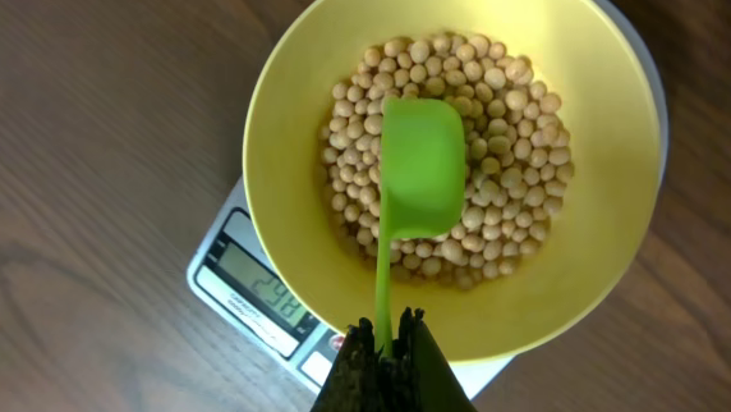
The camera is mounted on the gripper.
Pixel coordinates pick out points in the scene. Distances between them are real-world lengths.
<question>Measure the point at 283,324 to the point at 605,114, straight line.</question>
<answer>approximately 0.170 m</answer>
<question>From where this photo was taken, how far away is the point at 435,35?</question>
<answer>approximately 0.146 m</answer>
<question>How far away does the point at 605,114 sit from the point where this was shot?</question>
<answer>approximately 0.121 m</answer>
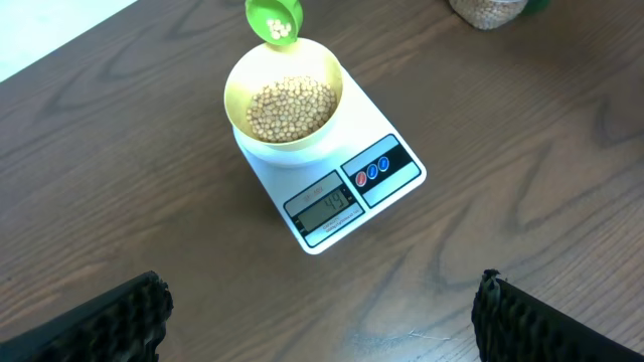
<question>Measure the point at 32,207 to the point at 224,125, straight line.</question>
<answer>approximately 0.258 m</answer>
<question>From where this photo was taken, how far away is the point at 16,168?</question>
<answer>approximately 0.421 m</answer>
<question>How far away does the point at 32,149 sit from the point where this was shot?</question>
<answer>approximately 0.428 m</answer>
